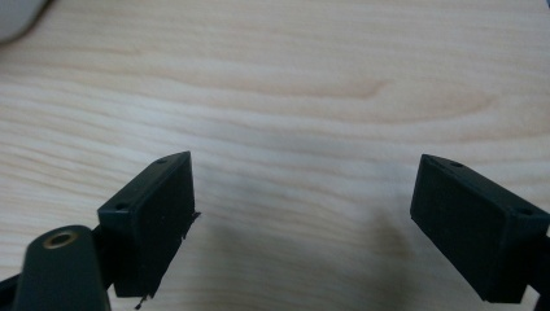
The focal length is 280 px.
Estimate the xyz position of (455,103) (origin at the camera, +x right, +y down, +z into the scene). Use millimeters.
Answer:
(87, -25, 135)

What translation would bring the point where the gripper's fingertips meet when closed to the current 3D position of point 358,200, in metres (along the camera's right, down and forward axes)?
(0.026, 0.012, 0.003)

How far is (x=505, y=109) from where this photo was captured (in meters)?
0.132

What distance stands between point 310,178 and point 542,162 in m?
0.100

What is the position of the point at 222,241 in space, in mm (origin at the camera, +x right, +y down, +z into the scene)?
(-20, 34, 110)

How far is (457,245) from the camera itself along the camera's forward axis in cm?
7.5

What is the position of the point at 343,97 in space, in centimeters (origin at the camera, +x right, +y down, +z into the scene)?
(3.4, -2.8, 13.8)

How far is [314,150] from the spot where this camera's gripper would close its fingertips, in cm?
1.8

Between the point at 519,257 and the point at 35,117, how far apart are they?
0.194m

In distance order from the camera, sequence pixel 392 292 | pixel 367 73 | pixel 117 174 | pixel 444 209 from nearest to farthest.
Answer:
pixel 444 209
pixel 392 292
pixel 117 174
pixel 367 73

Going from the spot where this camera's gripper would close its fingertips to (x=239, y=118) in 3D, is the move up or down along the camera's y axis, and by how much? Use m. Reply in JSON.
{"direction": "up", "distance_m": 0.024}

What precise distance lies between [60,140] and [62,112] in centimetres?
1.7

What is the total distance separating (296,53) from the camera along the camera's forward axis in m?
0.153

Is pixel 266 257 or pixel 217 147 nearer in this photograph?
pixel 266 257

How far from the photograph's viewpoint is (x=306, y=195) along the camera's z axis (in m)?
0.117

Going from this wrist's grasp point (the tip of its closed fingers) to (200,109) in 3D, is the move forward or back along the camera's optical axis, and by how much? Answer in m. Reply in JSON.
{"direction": "forward", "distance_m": 0.025}

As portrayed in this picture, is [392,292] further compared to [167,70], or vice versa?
[167,70]

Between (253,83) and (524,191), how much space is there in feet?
0.421

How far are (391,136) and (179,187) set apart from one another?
0.094 meters

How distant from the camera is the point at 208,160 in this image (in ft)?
0.412

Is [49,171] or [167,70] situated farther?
[167,70]

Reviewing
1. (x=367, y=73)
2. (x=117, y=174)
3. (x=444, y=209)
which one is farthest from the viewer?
(x=367, y=73)

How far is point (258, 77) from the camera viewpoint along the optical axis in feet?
0.479

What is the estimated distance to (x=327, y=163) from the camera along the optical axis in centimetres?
12.3

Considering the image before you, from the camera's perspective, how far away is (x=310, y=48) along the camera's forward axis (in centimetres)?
15.4

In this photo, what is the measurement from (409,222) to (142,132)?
12.4cm

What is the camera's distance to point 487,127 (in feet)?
0.422
